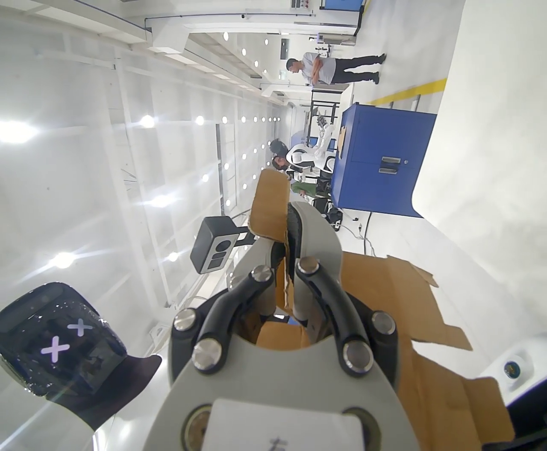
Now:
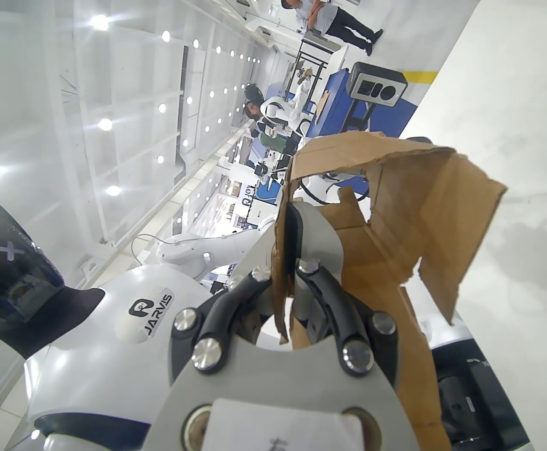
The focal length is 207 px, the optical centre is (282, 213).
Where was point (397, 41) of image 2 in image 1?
[403, 60]
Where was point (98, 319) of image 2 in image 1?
[156, 386]
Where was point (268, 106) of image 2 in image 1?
[293, 155]
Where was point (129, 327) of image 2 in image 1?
hidden
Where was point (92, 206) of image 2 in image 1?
[157, 273]
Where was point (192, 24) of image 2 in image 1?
[218, 106]
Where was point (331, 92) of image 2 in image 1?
[347, 126]
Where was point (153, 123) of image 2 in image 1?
[199, 192]
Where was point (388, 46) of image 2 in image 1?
[394, 67]
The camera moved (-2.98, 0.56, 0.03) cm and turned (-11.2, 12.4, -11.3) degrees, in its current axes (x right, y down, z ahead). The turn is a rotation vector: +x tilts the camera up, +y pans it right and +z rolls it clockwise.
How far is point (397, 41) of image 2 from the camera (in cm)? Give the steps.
Match in image 1: (403, 60)
Lens distortion: too large to triangulate
Depth by eye ~ 230.7 cm
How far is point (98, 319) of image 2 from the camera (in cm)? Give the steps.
Match in image 1: (156, 386)
Lens distortion: too large to triangulate
Depth by eye ~ 28.9 cm
